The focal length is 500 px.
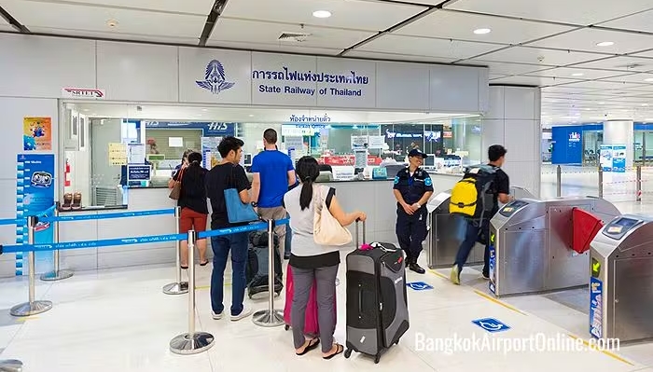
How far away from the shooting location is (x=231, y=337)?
378 centimetres

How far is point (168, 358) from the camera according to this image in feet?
11.2

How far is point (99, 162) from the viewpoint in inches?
255

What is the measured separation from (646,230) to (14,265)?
6150 mm

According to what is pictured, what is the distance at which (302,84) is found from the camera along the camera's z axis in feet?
21.4

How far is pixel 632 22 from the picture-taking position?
198 inches

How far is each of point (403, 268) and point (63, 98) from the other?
4.33 m

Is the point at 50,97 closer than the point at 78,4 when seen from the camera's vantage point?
No

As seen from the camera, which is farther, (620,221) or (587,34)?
(587,34)

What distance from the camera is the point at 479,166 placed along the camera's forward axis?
5.29 meters

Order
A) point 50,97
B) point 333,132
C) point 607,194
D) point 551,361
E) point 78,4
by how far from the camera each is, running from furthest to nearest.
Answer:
point 607,194 > point 333,132 > point 50,97 > point 78,4 > point 551,361

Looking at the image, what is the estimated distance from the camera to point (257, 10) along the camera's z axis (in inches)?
180

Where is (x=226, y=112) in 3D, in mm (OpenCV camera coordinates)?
(-1477, -1085, 7363)

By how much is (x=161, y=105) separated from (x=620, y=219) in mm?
5073

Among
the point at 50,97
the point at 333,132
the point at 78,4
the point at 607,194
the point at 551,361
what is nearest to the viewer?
the point at 551,361

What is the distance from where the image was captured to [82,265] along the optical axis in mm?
5891

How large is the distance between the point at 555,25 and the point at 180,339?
4.64 meters

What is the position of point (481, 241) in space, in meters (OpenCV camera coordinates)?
(1.64, 0.59, 5.27)

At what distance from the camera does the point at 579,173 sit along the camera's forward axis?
23.3 m

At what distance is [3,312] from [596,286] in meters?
4.85

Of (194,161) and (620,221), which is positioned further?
(194,161)

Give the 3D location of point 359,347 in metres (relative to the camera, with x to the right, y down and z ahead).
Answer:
(0.22, 1.08, 3.35)

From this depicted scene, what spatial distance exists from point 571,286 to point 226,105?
14.4 ft
